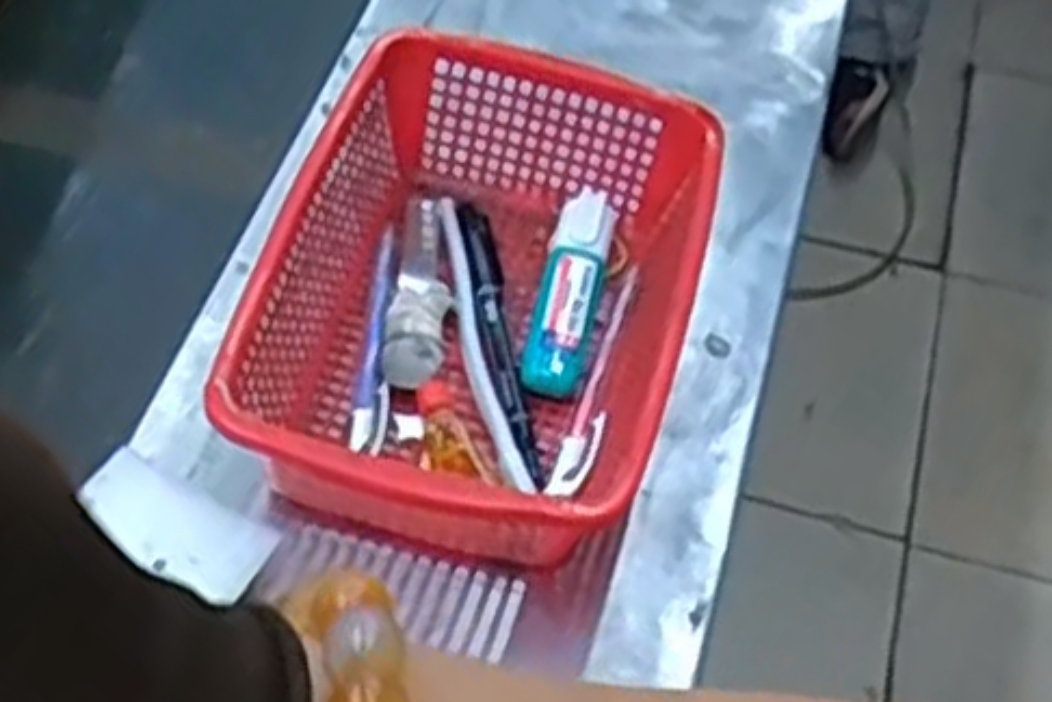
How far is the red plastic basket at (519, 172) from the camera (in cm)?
57.3
